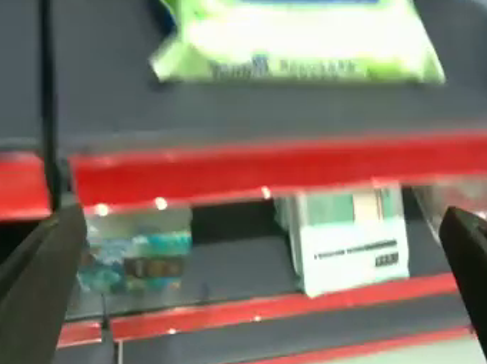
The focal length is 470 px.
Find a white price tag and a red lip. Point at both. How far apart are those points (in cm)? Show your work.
White price tag: at (349, 237), depth ≈ 72.4 cm
Red lip: at (342, 166), depth ≈ 33.0 cm
Offset across the image ≈ 12.3 cm
Depth offset = 72.4 - 33.0 = 39.4 cm
Total distance = sqrt(offset across the image^2 + depth offset^2) = sqrt(12.3^2 + 39.4^2) = 41.3 cm
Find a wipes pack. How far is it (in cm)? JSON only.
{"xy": [292, 30], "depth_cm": 29.1}
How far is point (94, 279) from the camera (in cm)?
62.6
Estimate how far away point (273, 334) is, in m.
1.113
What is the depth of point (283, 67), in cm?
30.7
